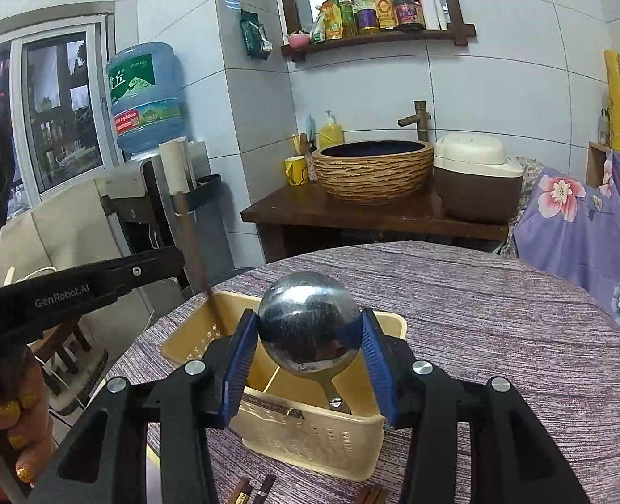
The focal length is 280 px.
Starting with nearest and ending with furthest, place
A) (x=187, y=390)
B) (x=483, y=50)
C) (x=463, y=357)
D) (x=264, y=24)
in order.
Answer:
(x=187, y=390) < (x=463, y=357) < (x=483, y=50) < (x=264, y=24)

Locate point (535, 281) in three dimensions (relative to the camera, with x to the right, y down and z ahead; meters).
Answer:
(0.367, 0.051, 0.334)

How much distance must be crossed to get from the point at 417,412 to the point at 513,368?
11.05 inches

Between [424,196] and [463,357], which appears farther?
[424,196]

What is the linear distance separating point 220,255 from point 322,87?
0.801 meters

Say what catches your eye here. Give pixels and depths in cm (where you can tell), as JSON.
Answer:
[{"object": "dark wooden counter", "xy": [352, 211], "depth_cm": 72.1}, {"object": "steel ladle", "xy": [310, 321], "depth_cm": 10.8}, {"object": "water dispenser", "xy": [146, 99]}, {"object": "round table", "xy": [508, 314], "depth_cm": 30.3}, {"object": "rice cooker", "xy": [478, 180], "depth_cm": 49.2}, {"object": "cream plastic utensil caddy", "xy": [307, 439], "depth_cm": 13.9}]

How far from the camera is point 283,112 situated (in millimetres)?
1016

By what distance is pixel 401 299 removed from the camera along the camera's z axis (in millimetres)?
385

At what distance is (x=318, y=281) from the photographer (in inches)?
4.67

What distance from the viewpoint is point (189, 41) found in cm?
68.7

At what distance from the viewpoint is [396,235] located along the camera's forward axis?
73.2 cm

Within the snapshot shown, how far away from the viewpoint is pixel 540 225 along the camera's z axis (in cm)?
47.0

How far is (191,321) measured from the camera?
176 mm

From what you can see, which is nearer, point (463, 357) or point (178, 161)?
point (463, 357)

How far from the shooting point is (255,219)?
0.864m

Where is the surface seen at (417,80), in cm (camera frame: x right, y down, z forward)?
(40.0, -63.2, 81.8)

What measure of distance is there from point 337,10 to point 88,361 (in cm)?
133.7

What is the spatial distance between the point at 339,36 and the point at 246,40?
13.18 inches
